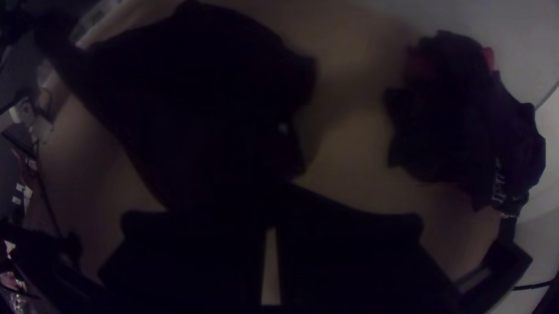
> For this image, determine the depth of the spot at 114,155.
10.5 inches.
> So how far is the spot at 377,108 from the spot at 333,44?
5.7 inches.
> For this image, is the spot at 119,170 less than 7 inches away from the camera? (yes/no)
No.
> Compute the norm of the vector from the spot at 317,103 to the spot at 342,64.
3.8 inches.
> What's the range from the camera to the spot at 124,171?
10.1 inches.
